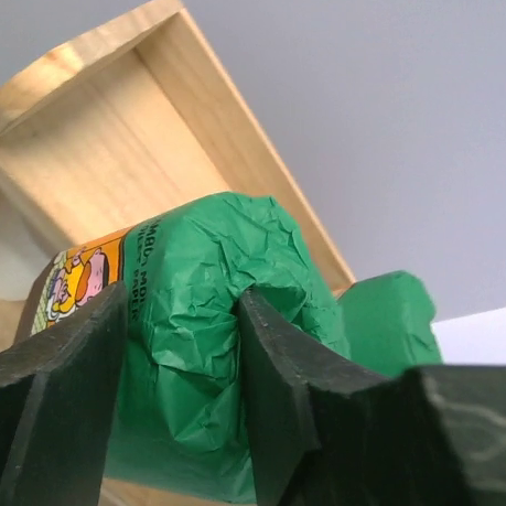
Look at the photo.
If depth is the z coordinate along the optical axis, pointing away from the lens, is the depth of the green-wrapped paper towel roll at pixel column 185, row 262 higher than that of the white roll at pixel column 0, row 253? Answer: no
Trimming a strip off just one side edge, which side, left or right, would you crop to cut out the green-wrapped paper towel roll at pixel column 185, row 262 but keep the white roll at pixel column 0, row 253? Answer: right
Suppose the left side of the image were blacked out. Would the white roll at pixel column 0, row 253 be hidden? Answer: yes
